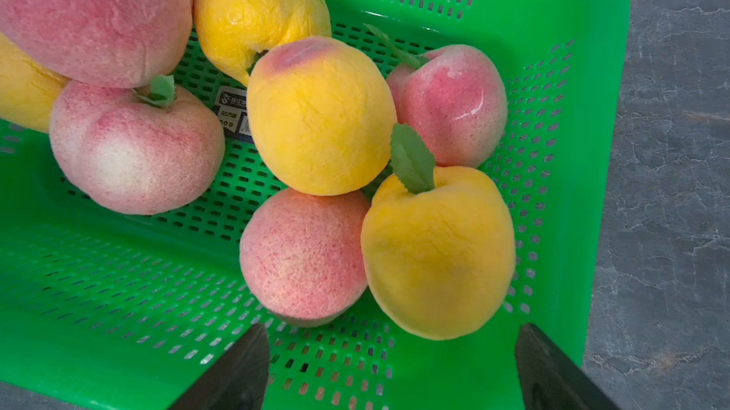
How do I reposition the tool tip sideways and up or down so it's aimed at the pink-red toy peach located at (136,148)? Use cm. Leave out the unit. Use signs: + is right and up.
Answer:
-12.5, 2.8
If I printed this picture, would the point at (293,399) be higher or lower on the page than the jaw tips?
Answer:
lower
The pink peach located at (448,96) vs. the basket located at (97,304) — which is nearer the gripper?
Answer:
pink peach
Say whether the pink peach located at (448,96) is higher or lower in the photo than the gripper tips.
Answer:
higher
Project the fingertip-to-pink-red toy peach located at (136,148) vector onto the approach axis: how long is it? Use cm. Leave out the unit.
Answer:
7.6
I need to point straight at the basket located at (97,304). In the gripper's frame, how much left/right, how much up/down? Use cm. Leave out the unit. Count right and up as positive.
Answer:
-14.1, -3.3
